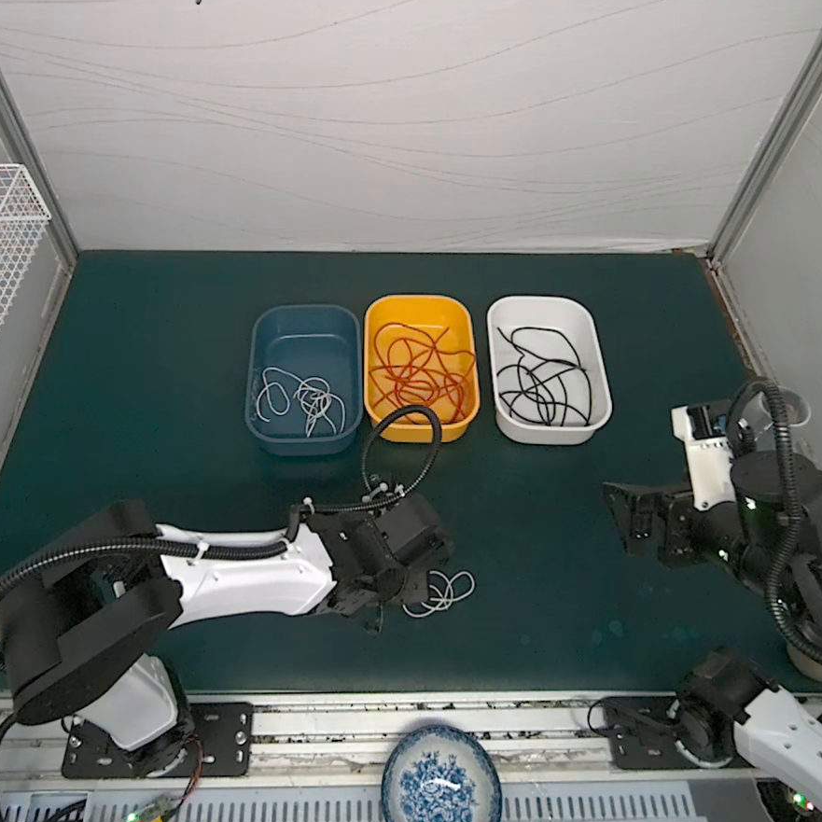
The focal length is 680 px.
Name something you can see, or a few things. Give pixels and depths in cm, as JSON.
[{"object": "blue plastic bin", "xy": [306, 363], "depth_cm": 108.2}, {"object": "blue white patterned plate", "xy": [440, 799], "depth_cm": 71.0}, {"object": "white plastic bin", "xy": [551, 384], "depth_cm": 104.8}]
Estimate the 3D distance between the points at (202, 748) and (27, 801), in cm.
18.5
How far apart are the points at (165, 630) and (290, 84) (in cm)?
79.4
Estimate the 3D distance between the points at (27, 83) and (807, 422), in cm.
114.0
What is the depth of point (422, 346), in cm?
110.2
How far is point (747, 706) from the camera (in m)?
0.64
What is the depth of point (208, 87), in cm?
101.5
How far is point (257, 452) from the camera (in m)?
0.98
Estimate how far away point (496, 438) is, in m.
0.99
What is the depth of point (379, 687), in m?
0.79
